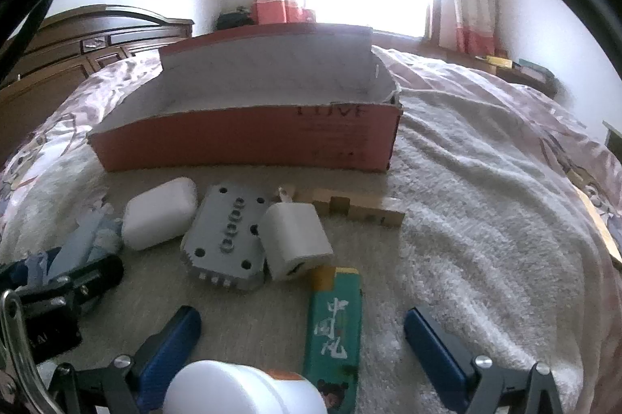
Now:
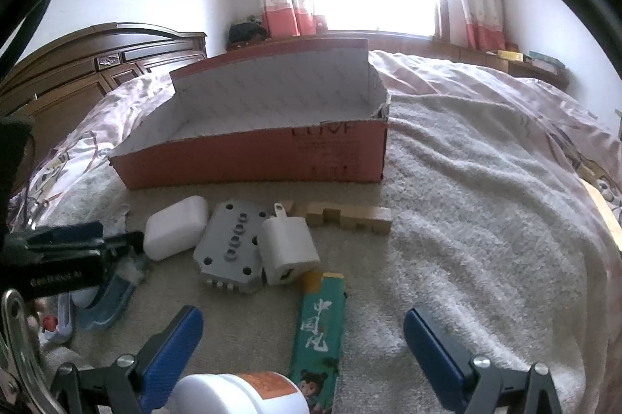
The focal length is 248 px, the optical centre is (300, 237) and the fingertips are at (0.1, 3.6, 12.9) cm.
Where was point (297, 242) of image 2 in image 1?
[308, 232]
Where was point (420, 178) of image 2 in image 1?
[425, 171]
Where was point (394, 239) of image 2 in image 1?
[405, 233]
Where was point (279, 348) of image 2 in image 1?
[287, 354]
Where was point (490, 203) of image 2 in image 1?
[493, 200]
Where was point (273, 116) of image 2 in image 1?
[266, 97]
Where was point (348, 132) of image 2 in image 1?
[359, 115]
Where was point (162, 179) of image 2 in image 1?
[143, 160]
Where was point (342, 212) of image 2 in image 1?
[352, 201]
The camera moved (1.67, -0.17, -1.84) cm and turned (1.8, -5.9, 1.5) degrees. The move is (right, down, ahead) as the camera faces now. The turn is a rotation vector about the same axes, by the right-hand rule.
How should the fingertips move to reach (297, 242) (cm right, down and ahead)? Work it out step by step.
Match in image 1: (308, 232)
Lens distortion: small
Without the rotation = (308, 232) rotated by (-1.8, 5.9, -1.5) degrees = (334, 239)
Shift in x = 334 - 297 = 37 px
Pixels from centre = 334 - 300 = 34 px
Depth = (focal length * move right - pixels from centre * move ahead) / shift = (248 * 1.67 - 34 * (-1.84)) / 37 = (414.16 - (-62.56)) / 37 = 476.72 / 37 = 12.9 cm
Right of the camera = (x - centre x) * depth / focal length = (297 - 300) * 12.9 / 248 = -0.2 cm
Down from the camera = (y - centre y) * depth / focal length = (242 - 237) * 12.9 / 248 = 0.3 cm
Offset = (right, down, depth) - fingertips = (-0.2, 0.3, 12.9) - (0.1, 3.6, 12.9) = (-0.3, -3.3, 0.0) cm
If I closed now, would that point be between the fingertips? no
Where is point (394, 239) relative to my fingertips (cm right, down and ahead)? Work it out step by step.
Match in image 1: (405, 233)
Lens distortion: small
Without the rotation = (405, 233) rotated by (-1.8, 5.9, -1.5) degrees = (437, 238)
Shift in x = 437 - 394 = 43 px
Pixels from centre = 437 - 300 = 137 px
Depth = (focal length * move right - pixels from centre * move ahead) / shift = (248 * 1.67 - 137 * (-1.84)) / 43 = (414.16 - (-252.08)) / 43 = 666.24 / 43 = 15.5 cm
Right of the camera ~ 6.1 cm
Down from the camera ~ 0.1 cm
Offset = (right, down, depth) - fingertips = (6.1, 0.1, 15.5) - (0.1, 3.6, 12.9) = (6.0, -3.5, 2.6) cm
If I closed now, would that point be between the fingertips? no
